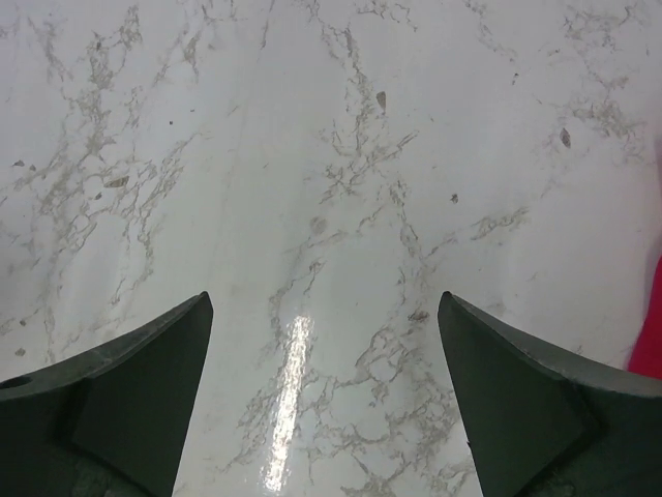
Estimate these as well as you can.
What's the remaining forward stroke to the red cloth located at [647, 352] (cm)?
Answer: 2 centimetres.
